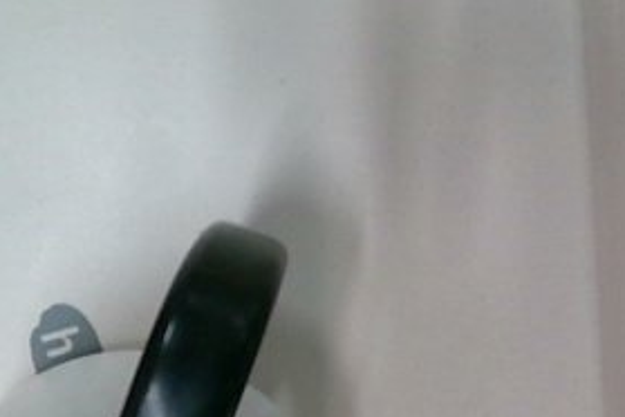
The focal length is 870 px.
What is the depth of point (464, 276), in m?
0.199
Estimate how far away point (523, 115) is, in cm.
19.2
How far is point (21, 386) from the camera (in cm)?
19.8
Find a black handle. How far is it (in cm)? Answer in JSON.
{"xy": [204, 341], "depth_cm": 12.9}
